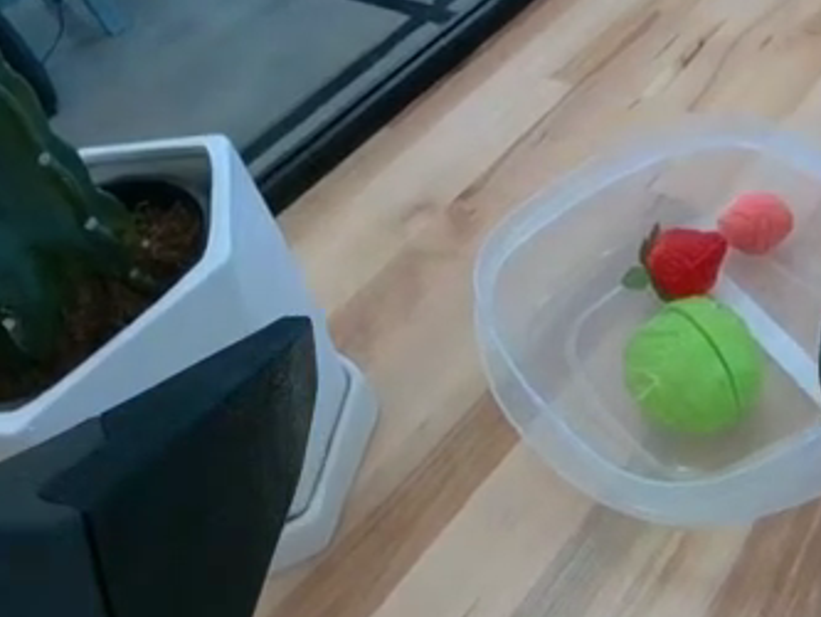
Which way does the white pot at (240, 289) travel if it's shoved inward, toward the photo's middle, left or right? Answer: Right
If you push the red strawberry at (684, 252) toward the centre of the photo, on which side of it are you, right or left? Answer: Right
